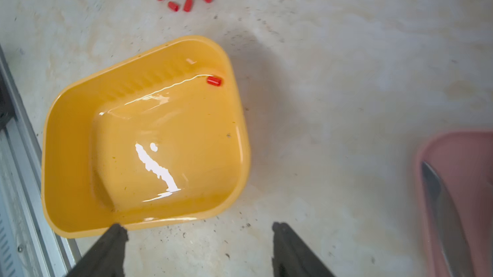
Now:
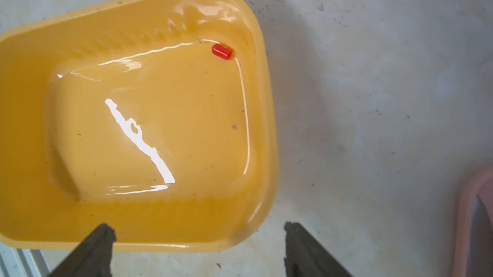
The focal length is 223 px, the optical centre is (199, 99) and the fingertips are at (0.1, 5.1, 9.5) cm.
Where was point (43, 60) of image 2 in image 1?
[89, 105]
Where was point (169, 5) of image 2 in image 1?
[171, 54]
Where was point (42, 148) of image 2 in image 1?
[87, 172]
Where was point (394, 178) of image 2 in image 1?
[358, 159]
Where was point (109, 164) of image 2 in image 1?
[136, 178]
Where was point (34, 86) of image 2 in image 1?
[82, 124]
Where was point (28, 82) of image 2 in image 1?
[78, 121]
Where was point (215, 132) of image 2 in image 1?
[214, 142]
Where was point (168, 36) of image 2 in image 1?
[174, 76]
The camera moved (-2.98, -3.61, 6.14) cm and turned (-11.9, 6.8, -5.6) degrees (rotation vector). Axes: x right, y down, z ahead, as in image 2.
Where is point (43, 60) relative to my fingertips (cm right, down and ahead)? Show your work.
Same point in image 1: (89, 105)
Lens distortion: small, but non-square pixels can throw off triangulation
Estimated depth ≈ 22.8 cm
Right of the camera ≈ -16.0 cm
Down from the camera ≈ -3.7 cm
Offset = (right, down, depth) − fingertips = (-16.0, -3.7, 22.8) − (0.1, 5.1, 9.5) = (-16.1, -8.8, 13.3) cm
Is that point where the fingertips would close? no
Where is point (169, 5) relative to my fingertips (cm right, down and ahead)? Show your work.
Same point in image 1: (171, 54)
Lens distortion: small
With the camera's turn undone = (171, 54) rotated by (11.9, -6.8, 5.6) degrees = (148, -3)
Disparity in x = 148 − 169 = -21 px
Pixels from centre = 148 − 199 = -51 px
Depth = (focal length × move right − pixels from centre × move ahead) ÷ disparity = (223 × (-2.98) − (-51) × 6.14) ÷ (-21) = (-664.54 − (-313.14)) ÷ (-21) = -351.4 ÷ (-21) = 16.7 cm
Right of the camera ≈ -2.3 cm
Down from the camera ≈ -6.7 cm
Offset = (right, down, depth) − fingertips = (-2.3, -6.7, 16.7) − (0.1, 5.1, 9.5) = (-2.4, -11.8, 7.2) cm
Is that point where the fingertips would close? no
